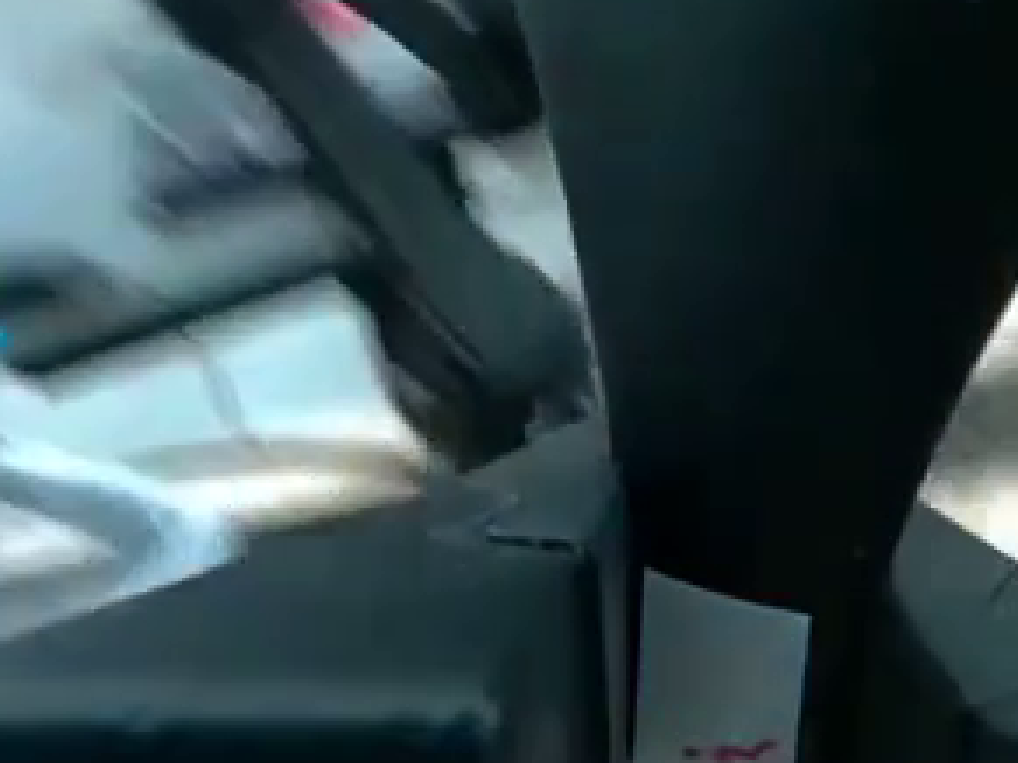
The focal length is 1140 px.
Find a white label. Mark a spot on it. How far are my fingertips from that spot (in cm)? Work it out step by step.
Where the fingertips would meet: at (704, 467), depth ≈ 10.9 cm
White label: at (722, 642), depth ≈ 8.5 cm
Forward = object depth - fingertip depth = 8.5 - 10.9 = -2.4 cm
Right of the fingertips ≈ -0.1 cm
Down from the fingertips ≈ 0.9 cm
Total distance = sqrt(forward^2 + right^2 + down^2) = sqrt((-2.4)^2 + (-0.1)^2 + 0.9^2) = 2.6 cm
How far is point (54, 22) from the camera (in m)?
4.919
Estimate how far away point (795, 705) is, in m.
0.085
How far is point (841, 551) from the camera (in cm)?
7.8
